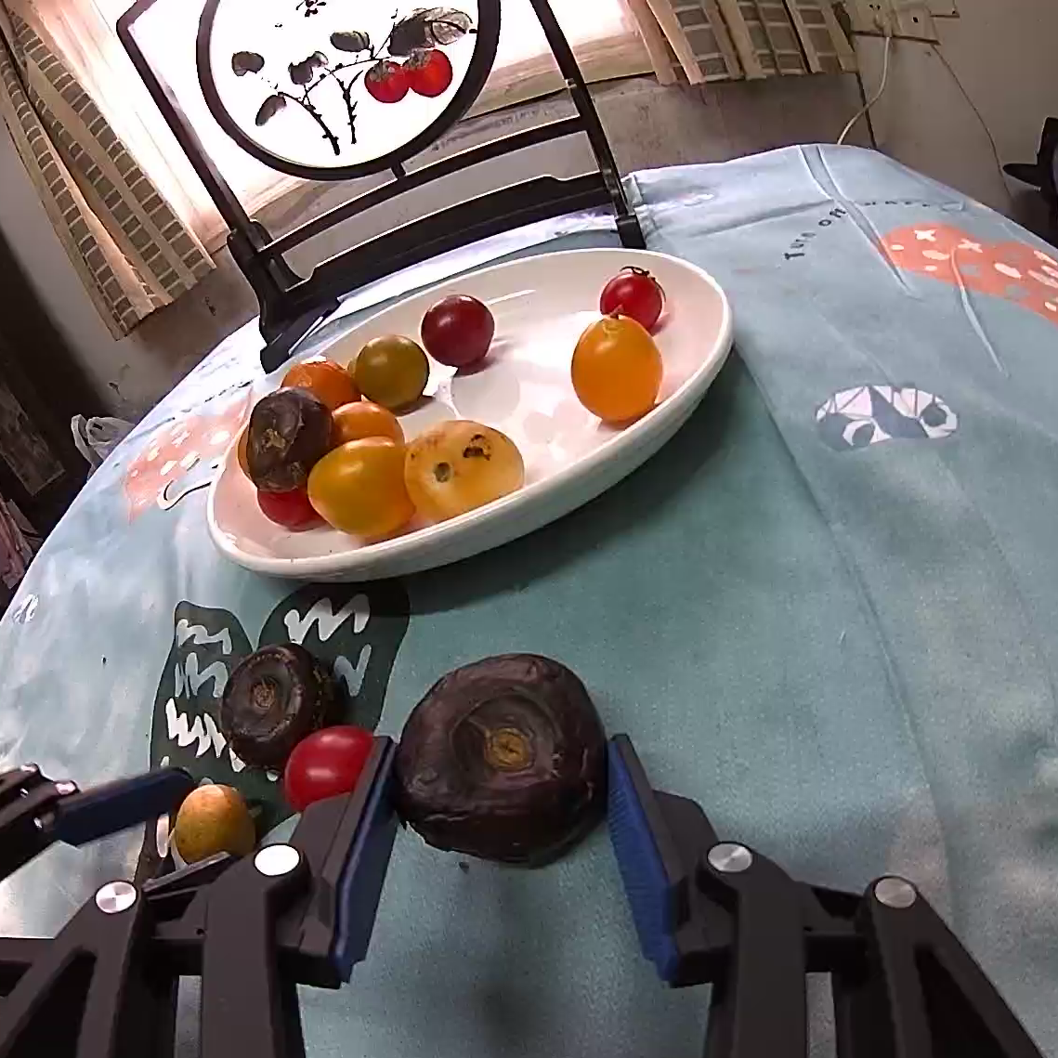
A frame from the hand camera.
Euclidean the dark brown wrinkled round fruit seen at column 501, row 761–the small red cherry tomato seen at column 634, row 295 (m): 0.22
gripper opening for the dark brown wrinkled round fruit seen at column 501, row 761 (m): 0.04
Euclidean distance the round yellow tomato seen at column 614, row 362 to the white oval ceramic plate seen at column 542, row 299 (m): 0.14
